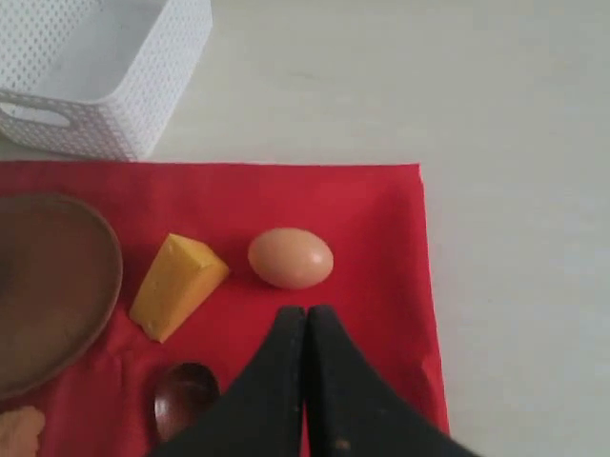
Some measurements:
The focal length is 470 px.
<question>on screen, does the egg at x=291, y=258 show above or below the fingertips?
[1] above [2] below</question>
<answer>1</answer>
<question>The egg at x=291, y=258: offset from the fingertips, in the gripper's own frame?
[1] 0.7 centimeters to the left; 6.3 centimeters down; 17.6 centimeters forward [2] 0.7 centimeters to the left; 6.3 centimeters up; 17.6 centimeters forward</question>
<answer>1</answer>
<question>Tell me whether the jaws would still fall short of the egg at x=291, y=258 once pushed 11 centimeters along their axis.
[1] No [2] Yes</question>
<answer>2</answer>
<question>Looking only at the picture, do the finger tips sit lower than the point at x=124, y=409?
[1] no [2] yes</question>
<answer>1</answer>
